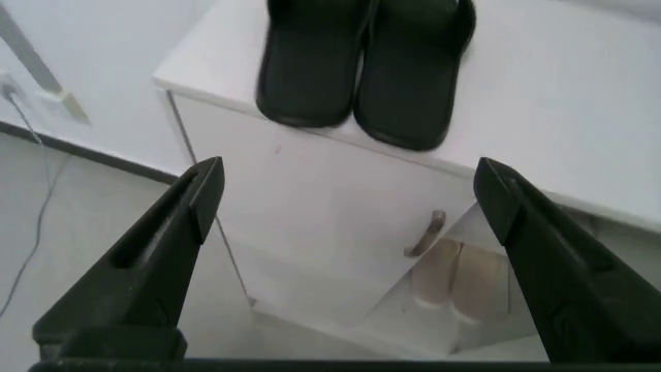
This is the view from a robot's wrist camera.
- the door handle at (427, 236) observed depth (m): 0.343
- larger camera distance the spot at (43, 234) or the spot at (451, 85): spot at (43, 234)
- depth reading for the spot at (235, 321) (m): 0.865
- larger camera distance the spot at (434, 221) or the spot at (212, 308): spot at (212, 308)
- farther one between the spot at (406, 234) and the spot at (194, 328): spot at (194, 328)
